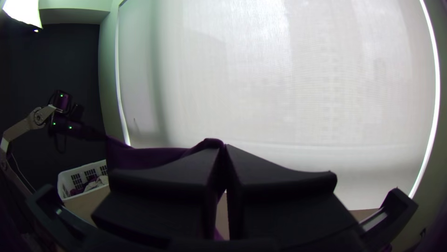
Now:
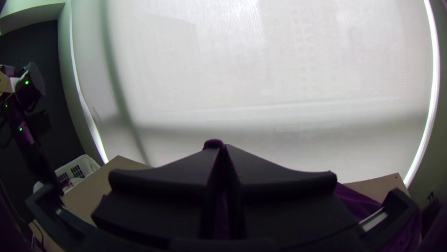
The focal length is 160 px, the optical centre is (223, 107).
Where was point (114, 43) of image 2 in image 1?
[166, 71]
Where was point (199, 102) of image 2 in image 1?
[238, 137]
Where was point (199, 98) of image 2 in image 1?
[238, 134]
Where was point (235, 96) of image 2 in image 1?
[265, 137]
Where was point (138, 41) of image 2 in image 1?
[190, 77]
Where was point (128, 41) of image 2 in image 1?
[181, 75]
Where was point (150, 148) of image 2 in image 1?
hidden
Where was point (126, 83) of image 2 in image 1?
[174, 108]
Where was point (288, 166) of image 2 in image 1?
hidden
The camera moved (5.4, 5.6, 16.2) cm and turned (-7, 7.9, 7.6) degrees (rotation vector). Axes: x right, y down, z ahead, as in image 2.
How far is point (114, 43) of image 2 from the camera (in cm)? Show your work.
Match in image 1: (166, 71)
Lens distortion: too large to triangulate
Depth ≈ 54.3 cm
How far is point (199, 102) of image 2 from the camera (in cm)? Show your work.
Match in image 1: (238, 137)
Lens distortion: small
Corrected for the turn = (238, 137) rotated by (7, -7.9, -7.6) degrees = (218, 116)
Disparity in x = 218 - 199 = 19 px
Pixels from centre = 218 - 223 = -5 px
Depth = (focal length * move right - pixels from centre * move ahead) / disparity = (160 * 5.4 - (-5) * 16.2) / 19 = (864 - (-81)) / 19 = 945 / 19 = 49.7 cm
